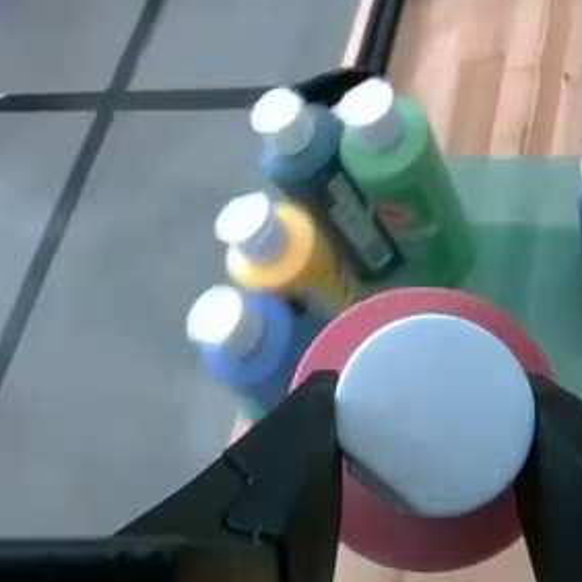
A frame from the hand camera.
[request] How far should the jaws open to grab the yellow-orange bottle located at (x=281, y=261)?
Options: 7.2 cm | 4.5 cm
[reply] 4.5 cm
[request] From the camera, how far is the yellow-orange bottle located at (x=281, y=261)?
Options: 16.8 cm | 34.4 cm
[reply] 34.4 cm
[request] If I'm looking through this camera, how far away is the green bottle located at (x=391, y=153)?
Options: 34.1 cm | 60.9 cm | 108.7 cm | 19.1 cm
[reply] 34.1 cm
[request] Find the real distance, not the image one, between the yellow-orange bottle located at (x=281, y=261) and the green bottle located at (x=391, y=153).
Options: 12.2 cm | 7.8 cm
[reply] 7.8 cm
